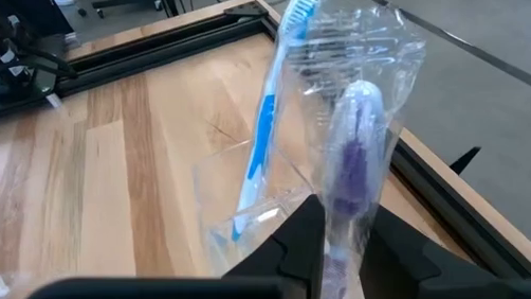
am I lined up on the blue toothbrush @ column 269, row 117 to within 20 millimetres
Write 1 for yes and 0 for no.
0
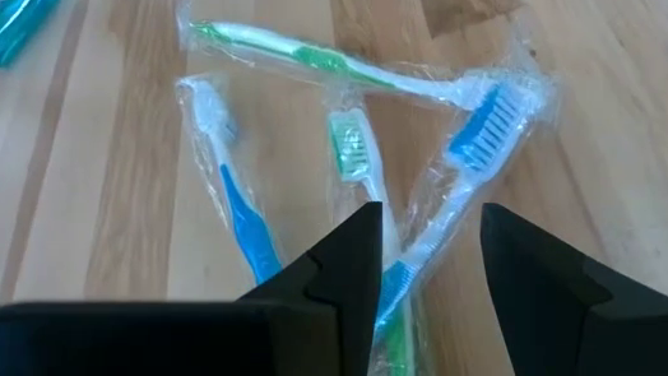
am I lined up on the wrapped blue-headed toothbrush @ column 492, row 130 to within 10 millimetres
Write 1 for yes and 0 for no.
0
